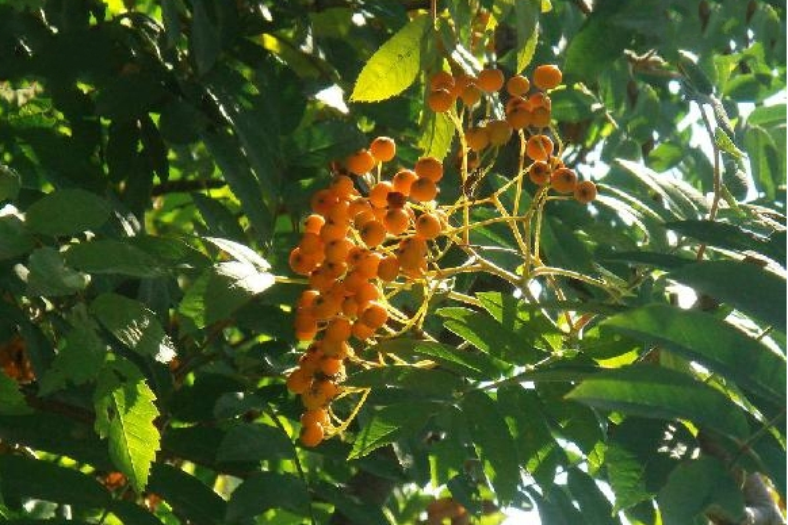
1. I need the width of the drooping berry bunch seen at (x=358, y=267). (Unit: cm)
4.4 cm
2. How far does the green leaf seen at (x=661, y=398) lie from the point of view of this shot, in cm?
63.2 cm
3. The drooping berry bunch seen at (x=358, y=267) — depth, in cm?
75.8 cm
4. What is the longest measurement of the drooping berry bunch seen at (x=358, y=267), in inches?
4.3 in
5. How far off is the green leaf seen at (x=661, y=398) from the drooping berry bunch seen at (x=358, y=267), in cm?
15.9 cm
